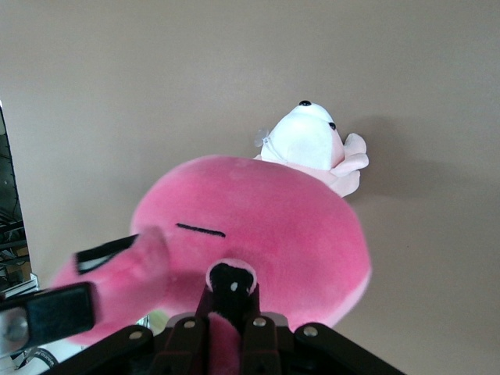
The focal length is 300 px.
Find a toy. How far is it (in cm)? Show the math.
Position in the image: (305, 142)
Edge pixels: (276, 126), (365, 166)
Apparent span = √((365 - 276)² + (166 - 126)²) = 98 px
Real span ≈ 11.5 cm
Depth = focal length · real span / apparent span = 300 · 11.5 / 98 = 35.2 cm
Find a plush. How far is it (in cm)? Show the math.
Position in the image: (255, 216)
Edge pixels: (73, 255), (363, 234)
Apparent span = √((363 - 73)² + (255 - 234)²) = 291 px
Real span ≈ 18.1 cm
Depth = focal length · real span / apparent span = 300 · 18.1 / 291 = 18.7 cm
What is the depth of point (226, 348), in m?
0.108
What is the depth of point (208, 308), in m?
0.130
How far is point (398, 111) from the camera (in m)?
0.433
